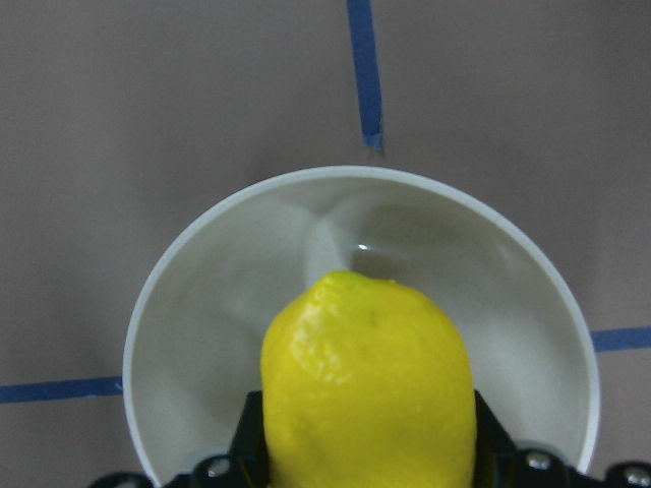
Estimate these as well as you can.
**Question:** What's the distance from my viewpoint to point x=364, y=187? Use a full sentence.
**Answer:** Measured from the camera, point x=364, y=187 is 16.8 cm away.

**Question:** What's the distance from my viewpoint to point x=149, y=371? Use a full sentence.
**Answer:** Measured from the camera, point x=149, y=371 is 16.4 cm away.

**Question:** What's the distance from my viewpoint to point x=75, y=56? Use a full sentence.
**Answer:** Measured from the camera, point x=75, y=56 is 21.4 cm away.

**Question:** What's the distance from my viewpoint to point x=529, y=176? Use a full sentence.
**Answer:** Measured from the camera, point x=529, y=176 is 19.9 cm away.

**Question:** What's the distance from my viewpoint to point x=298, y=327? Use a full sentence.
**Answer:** Measured from the camera, point x=298, y=327 is 12.7 cm away.

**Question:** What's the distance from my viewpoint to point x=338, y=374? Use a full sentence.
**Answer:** Measured from the camera, point x=338, y=374 is 12.1 cm away.

